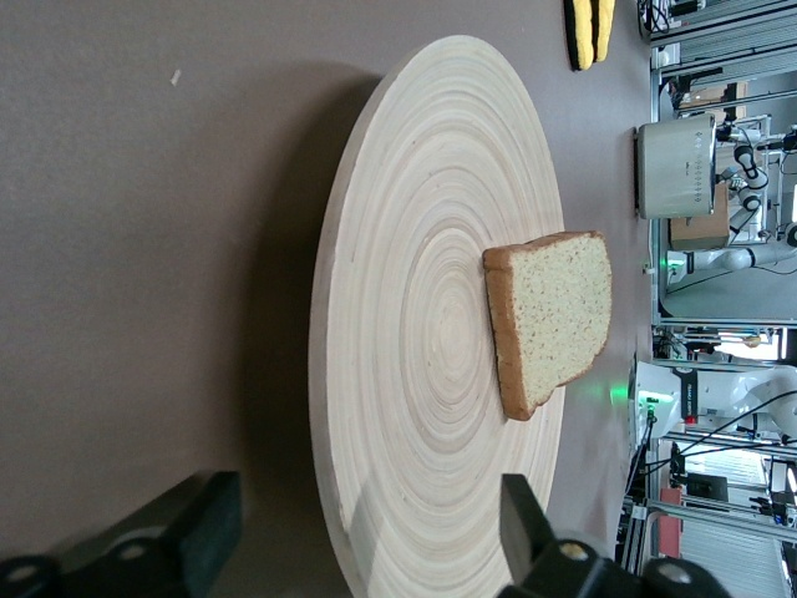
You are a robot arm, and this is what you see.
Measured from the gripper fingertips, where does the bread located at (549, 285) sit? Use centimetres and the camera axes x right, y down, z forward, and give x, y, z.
(11.1, -7.5, 16.6)

